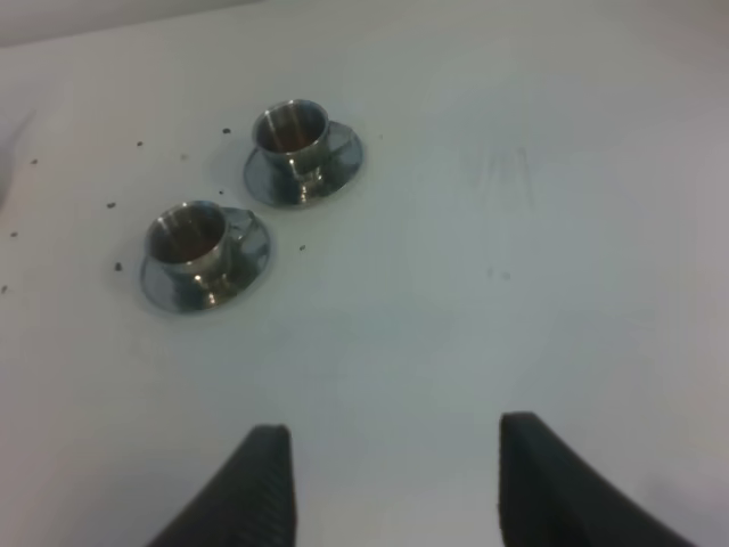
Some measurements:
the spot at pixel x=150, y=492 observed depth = 41 centimeters
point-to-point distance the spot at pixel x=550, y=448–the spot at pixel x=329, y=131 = 44 centimeters
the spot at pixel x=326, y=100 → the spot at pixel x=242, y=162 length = 10 centimeters
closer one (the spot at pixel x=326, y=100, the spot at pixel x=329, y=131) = the spot at pixel x=329, y=131
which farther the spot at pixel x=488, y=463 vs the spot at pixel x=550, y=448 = the spot at pixel x=488, y=463
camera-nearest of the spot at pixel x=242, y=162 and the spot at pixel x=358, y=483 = the spot at pixel x=358, y=483
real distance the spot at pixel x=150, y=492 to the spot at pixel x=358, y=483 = 12 centimeters
